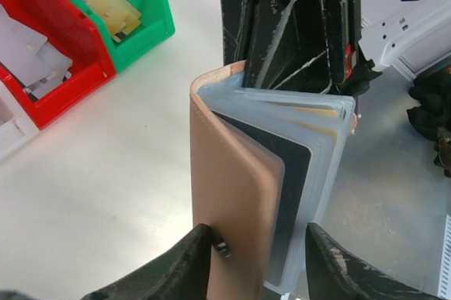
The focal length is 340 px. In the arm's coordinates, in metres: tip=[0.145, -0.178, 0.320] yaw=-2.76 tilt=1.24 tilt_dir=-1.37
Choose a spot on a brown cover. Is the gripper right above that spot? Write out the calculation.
Brown cover: at (236, 168)
Where the gripper would land: (140, 271)
Gap right in the image ≈ -0.022 m (measured parallel to the ground, though from here the point appears right of the landing spot)
Gap up in the image ≈ 0.016 m
Image right, in the arm's axes = (cos(yaw), sin(yaw)) = (cos(-2.76), sin(-2.76)) = (-0.928, -0.372)
Image up, in the arm's axes = (-sin(yaw), cos(yaw)) = (0.372, -0.928)
Move = gap right · image right + gap up · image up = -0.022 · (-0.928, -0.372) + 0.016 · (0.372, -0.928) = (0.026, -0.007) m
Target = tip + move = (0.145, -0.178) + (0.026, -0.007) = (0.171, -0.185) m
Length of the move = √(0.026² + (-0.007)²) = 0.027 m
Lined up (within 0.02 m)? 0.027 ≥ 0.02, so no
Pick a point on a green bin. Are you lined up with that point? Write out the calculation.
Green bin: at (154, 30)
Where the gripper would land: (140, 271)
Gap right in the image ≈ -0.023 m (measured parallel to the ground, though from here the point appears right of the landing spot)
Gap up in the image ≈ 0.325 m
Image right, in the arm's axes = (cos(yaw), sin(yaw)) = (cos(-2.76), sin(-2.76)) = (-0.928, -0.372)
Image up, in the arm's axes = (-sin(yaw), cos(yaw)) = (0.372, -0.928)
Move = gap right · image right + gap up · image up = -0.023 · (-0.928, -0.372) + 0.325 · (0.372, -0.928) = (0.142, -0.293) m
Target = tip + move = (0.145, -0.178) + (0.142, -0.293) = (0.287, -0.471) m
Length of the move = √(0.142² + (-0.293)²) = 0.326 m
Lined up (within 0.02 m)? 0.326 ≥ 0.02, so no
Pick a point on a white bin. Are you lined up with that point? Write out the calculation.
White bin: at (3, 129)
Where the gripper would land: (140, 271)
Gap right in the image ≈ -0.158 m
Gap up in the image ≈ 0.135 m
Image right, in the arm's axes = (cos(yaw), sin(yaw)) = (cos(-2.76), sin(-2.76)) = (-0.928, -0.372)
Image up, in the arm's axes = (-sin(yaw), cos(yaw)) = (0.372, -0.928)
Move = gap right · image right + gap up · image up = -0.158 · (-0.928, -0.372) + 0.135 · (0.372, -0.928) = (0.197, -0.067) m
Target = tip + move = (0.145, -0.178) + (0.197, -0.067) = (0.342, -0.245) m
Length of the move = √(0.197² + (-0.067)²) = 0.208 m
Lined up (within 0.02 m)? 0.208 ≥ 0.02, so no
